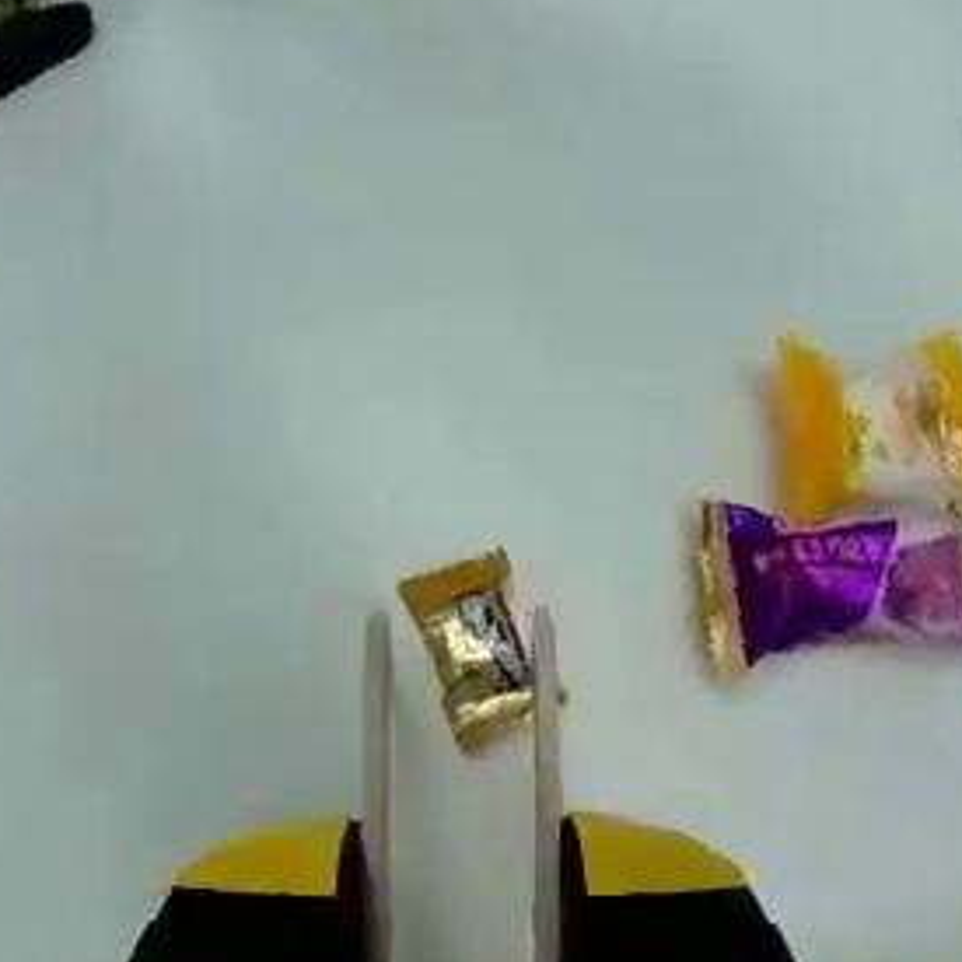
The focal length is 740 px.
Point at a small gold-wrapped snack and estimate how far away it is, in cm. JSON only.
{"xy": [463, 603], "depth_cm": 17.5}
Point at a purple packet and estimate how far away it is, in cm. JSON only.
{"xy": [851, 578], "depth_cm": 15.8}
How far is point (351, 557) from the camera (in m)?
0.189
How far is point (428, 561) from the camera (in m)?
0.187
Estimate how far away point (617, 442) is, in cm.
19.8
